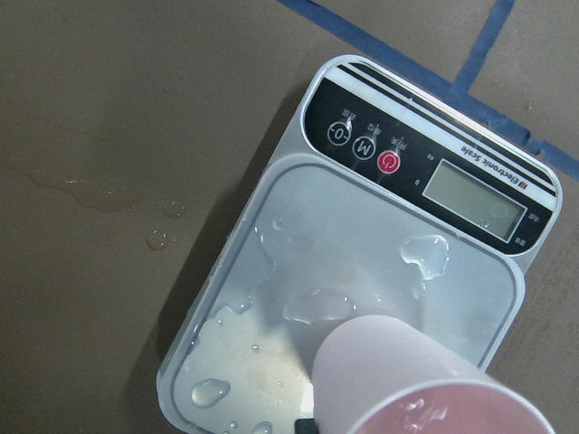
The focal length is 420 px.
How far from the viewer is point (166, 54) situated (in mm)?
217

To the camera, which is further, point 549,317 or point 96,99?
point 549,317

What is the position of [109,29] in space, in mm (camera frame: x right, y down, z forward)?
(-92, -97, 214)

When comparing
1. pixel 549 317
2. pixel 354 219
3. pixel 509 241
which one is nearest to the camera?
pixel 354 219

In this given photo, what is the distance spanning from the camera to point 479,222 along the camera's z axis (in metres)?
0.218

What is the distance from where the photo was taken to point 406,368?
0.485ft

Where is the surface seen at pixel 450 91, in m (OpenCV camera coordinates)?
(0.088, -0.070, 0.230)

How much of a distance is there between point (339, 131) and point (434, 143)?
0.160 ft

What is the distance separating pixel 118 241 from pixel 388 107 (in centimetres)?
15.7

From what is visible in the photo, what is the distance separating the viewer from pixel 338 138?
208 mm

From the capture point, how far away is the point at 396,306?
20.4 centimetres

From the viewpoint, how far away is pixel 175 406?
0.202 m

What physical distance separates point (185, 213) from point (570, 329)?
0.775ft

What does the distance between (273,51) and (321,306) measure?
133 millimetres

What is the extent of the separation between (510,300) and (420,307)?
0.151 feet

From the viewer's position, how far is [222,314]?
0.652 feet

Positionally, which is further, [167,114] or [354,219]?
[167,114]

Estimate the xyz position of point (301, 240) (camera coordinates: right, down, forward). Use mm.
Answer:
(6, 10, 198)

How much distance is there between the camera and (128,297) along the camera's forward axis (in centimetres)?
22.9

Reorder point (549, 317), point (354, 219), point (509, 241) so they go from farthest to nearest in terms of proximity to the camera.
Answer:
1. point (549, 317)
2. point (509, 241)
3. point (354, 219)

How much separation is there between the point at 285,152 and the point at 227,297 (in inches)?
2.97

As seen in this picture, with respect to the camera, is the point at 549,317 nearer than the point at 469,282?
No

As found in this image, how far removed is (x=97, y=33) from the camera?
213 millimetres
